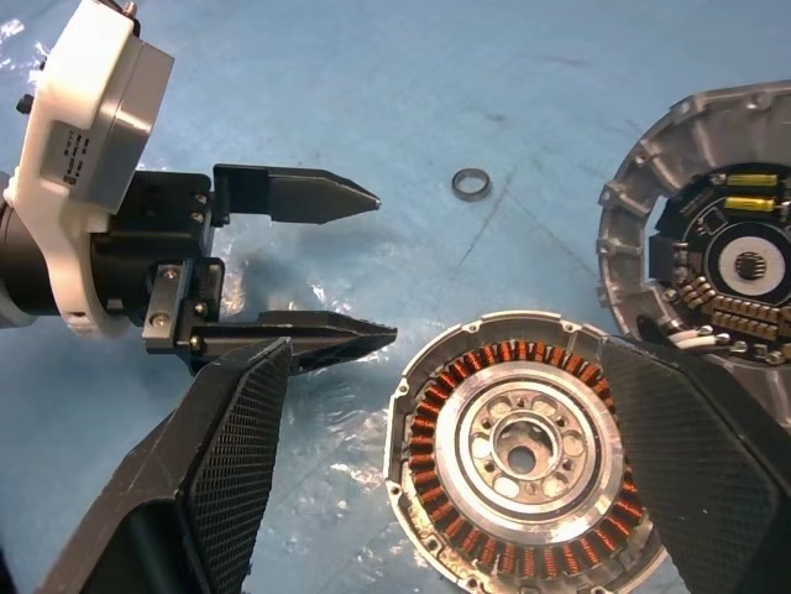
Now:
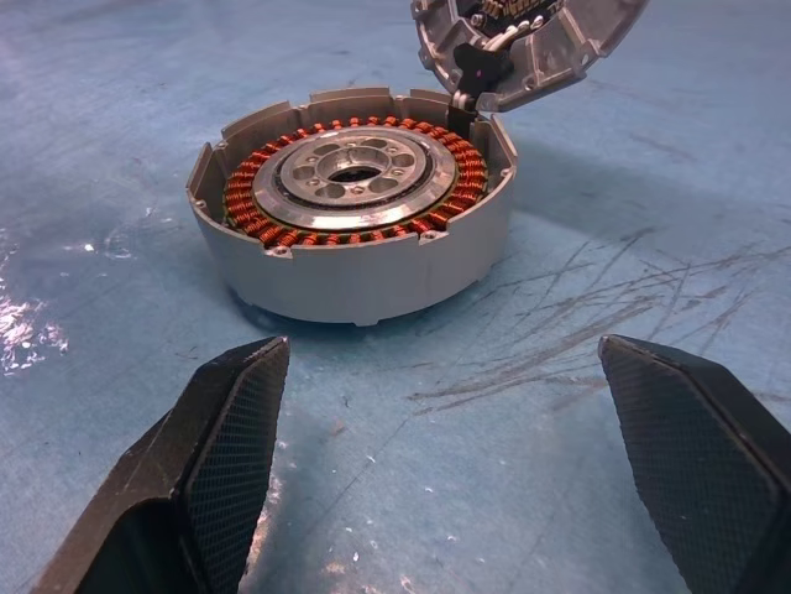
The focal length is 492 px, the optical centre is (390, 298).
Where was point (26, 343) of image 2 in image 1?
hidden
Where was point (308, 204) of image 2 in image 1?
[485, 494]
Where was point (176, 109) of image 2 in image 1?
hidden
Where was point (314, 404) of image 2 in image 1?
out of view
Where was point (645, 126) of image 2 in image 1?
out of view
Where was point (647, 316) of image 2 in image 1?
out of view
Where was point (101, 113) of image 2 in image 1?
hidden
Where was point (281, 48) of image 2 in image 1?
[426, 99]
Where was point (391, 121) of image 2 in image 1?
[559, 356]
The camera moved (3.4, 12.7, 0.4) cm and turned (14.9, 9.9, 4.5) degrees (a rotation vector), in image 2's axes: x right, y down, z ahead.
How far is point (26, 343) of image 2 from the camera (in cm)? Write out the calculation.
Match in image 1: hidden, so can't triangulate
Estimated depth ≈ 14.6 cm
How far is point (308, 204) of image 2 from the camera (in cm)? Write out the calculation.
Match in image 1: (485, 494)
Lens distortion: small
Without the rotation = (485, 494) rotated by (-14.9, -9.9, -4.5) degrees = (429, 650)
Parallax in y = 650 - 204 = 446 px
Pixels from centre = 650 - 298 = 352 px
Depth = (focal length × move down - pixels from centre × move ahead) / parallax = (492 × 12.7 - 352 × 0.4) / 446 = (6248.4 - 140.8) / 446 = 6107.6 / 446 = 13.7 cm
